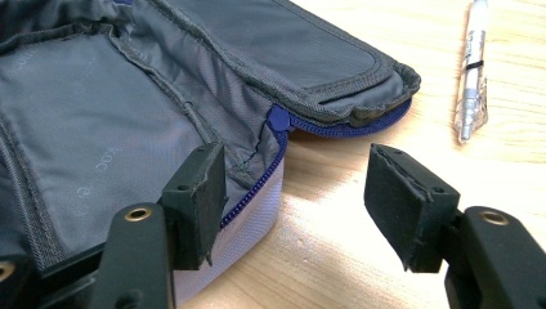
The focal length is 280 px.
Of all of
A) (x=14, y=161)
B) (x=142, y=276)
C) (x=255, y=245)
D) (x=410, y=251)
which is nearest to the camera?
(x=142, y=276)

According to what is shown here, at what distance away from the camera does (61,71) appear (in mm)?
202

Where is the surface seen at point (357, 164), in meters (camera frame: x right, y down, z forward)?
(0.047, 0.005, 0.154)

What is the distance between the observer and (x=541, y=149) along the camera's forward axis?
0.153m

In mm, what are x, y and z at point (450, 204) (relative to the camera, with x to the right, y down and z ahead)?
(43, 12, 68)

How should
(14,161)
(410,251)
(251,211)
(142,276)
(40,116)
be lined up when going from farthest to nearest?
(40,116) > (14,161) > (251,211) > (410,251) > (142,276)

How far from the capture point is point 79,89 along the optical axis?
19.2 cm

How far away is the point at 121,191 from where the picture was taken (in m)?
0.146

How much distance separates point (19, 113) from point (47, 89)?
0.024 metres

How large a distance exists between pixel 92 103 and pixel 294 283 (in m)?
0.170

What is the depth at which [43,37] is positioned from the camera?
217mm

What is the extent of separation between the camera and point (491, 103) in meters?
0.171

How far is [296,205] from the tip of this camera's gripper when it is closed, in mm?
38

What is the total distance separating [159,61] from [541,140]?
0.243m

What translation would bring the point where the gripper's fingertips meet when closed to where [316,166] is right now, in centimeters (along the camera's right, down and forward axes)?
(1.5, 0.0, 4.3)

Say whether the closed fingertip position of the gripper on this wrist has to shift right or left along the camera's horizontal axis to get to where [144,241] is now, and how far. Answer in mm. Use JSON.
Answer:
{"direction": "left", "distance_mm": 36}

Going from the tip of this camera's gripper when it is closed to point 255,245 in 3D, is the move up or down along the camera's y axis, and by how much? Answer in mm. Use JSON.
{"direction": "down", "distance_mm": 37}

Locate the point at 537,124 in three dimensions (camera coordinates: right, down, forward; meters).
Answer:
(0.154, -0.017, 0.162)

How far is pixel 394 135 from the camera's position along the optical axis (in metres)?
0.163

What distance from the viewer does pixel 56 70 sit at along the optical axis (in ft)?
0.664

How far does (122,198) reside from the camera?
142 mm

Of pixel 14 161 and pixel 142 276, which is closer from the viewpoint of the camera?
pixel 142 276

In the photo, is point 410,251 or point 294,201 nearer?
point 410,251

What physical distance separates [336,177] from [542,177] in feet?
0.349

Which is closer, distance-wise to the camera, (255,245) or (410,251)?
(410,251)

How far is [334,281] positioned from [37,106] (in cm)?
21.2
